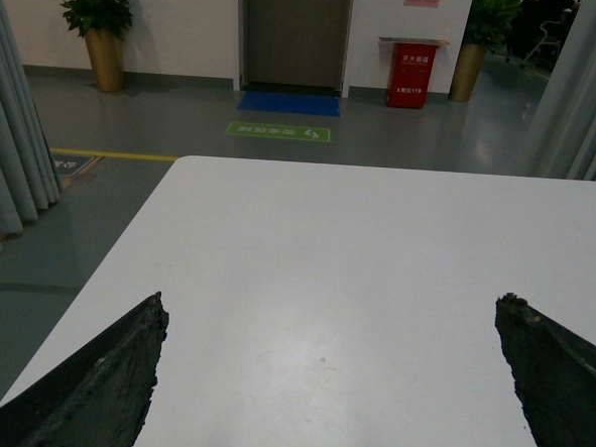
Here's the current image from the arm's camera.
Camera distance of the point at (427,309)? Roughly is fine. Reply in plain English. From where the picture was taken, the point at (427,309) is about 0.41 m away.
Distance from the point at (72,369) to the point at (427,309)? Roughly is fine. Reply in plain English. The actual distance between the point at (427,309) and the point at (72,369) is close to 0.39 m.
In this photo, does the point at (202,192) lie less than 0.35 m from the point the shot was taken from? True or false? false
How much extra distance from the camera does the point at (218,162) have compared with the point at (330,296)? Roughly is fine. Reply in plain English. The depth of the point at (218,162) exceeds that of the point at (330,296) by 0.29 m.
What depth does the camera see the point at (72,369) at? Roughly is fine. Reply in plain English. Looking through the camera, the point at (72,369) is about 0.07 m away.
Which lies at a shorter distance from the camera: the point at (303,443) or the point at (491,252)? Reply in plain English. Out of the point at (303,443) and the point at (491,252), closest to the camera is the point at (303,443).
